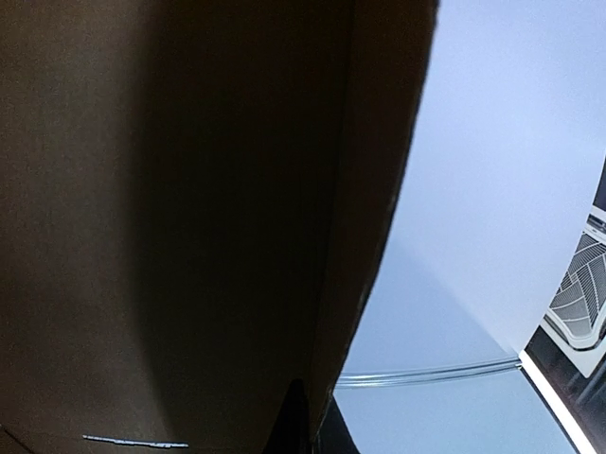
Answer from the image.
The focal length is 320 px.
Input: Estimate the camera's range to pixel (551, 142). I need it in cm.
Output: It's about 55.4 cm away.
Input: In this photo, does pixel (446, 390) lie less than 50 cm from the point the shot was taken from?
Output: nope
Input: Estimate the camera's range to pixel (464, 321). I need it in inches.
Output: I'd estimate 28.6 in.
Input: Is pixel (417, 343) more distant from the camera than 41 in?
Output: nope
